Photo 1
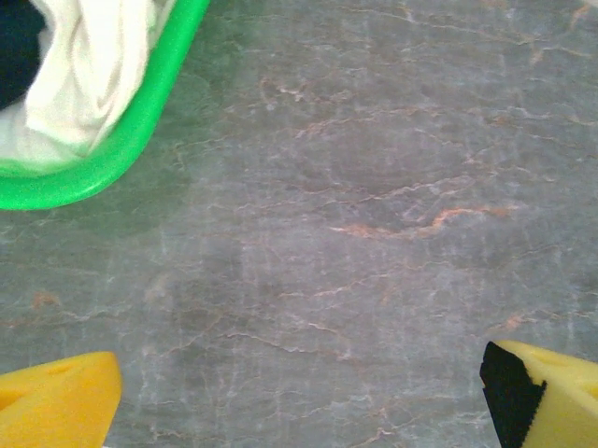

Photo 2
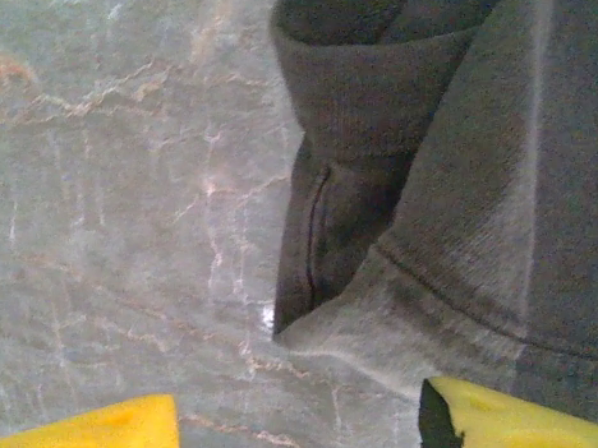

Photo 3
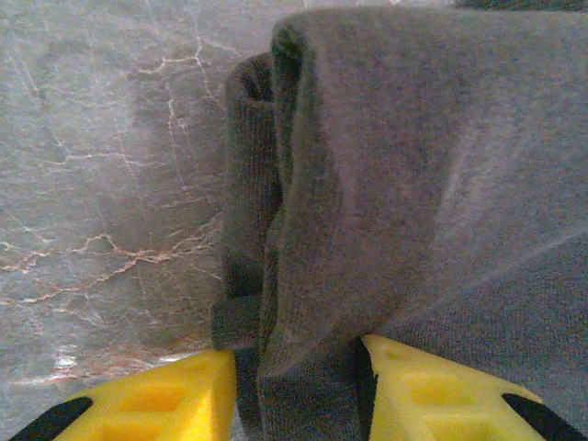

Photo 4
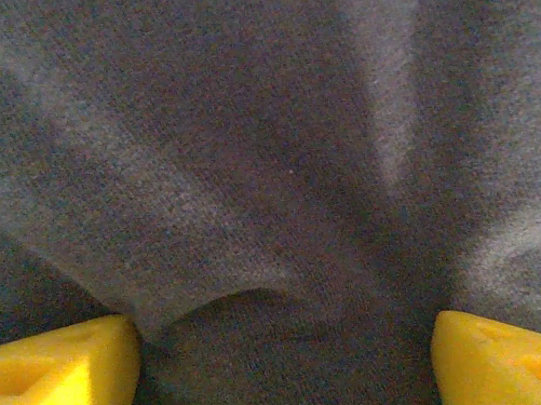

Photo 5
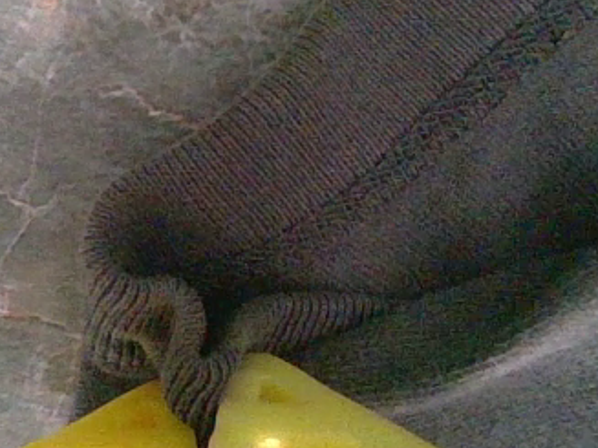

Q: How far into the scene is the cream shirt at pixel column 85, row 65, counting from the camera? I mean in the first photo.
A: ~171 millimetres
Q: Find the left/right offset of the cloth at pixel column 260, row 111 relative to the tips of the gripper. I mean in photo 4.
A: left by 5 millimetres
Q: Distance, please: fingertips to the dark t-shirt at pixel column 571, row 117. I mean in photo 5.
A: ~58 millimetres
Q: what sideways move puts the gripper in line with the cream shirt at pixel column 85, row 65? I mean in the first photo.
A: left by 101 millimetres
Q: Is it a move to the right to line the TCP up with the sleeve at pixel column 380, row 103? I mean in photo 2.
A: yes
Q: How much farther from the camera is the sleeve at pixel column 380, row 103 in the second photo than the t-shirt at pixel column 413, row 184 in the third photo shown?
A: 37 millimetres
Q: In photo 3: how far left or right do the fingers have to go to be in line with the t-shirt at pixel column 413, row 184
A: right by 27 millimetres
